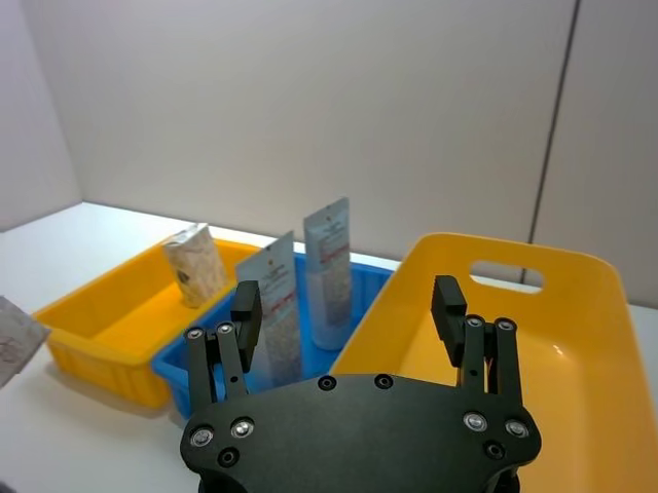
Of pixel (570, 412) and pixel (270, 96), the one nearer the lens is pixel (570, 412).
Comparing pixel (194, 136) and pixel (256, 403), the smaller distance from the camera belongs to pixel (256, 403).
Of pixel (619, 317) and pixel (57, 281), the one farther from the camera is pixel (57, 281).
